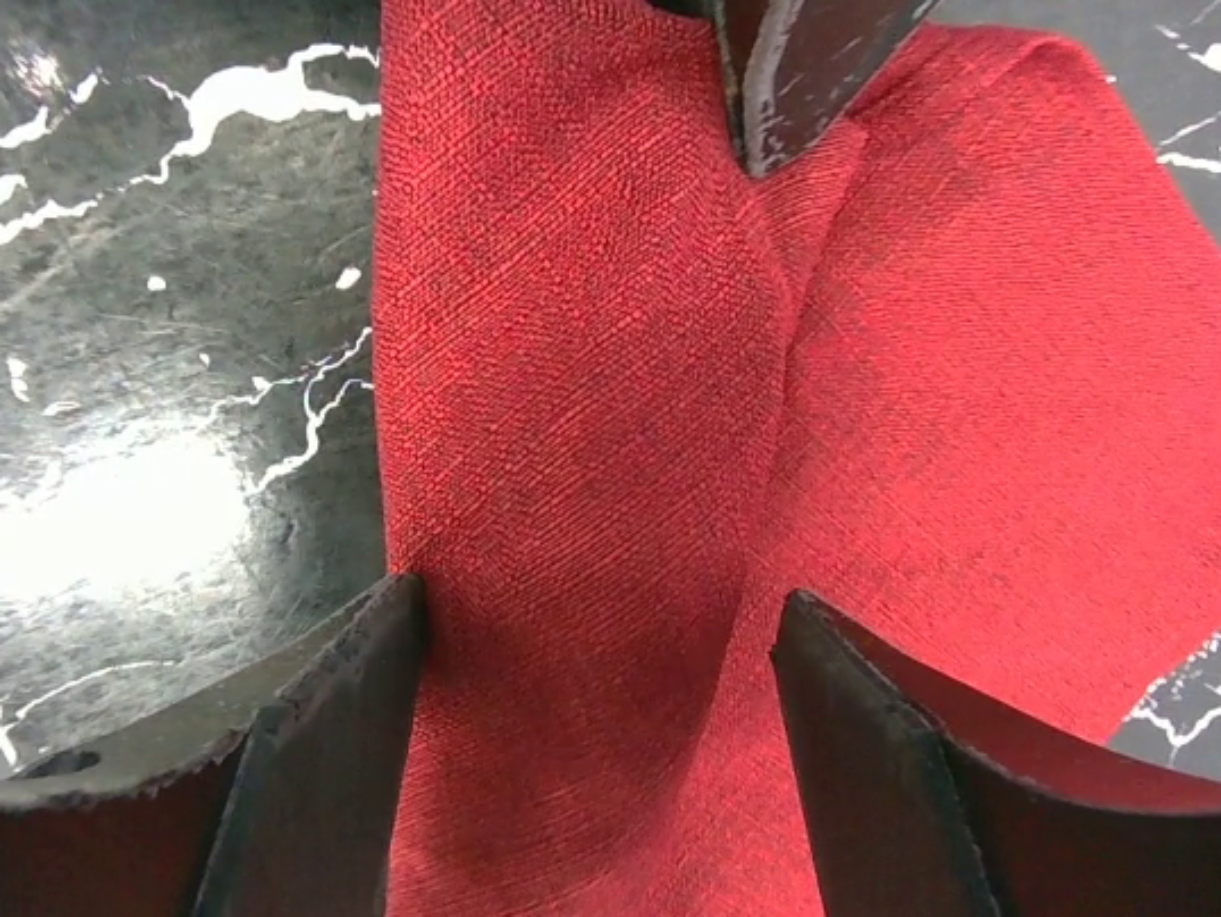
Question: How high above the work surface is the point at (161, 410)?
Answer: about 0.00 m

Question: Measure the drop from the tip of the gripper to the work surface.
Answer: about 0.02 m

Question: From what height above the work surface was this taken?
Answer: about 0.16 m

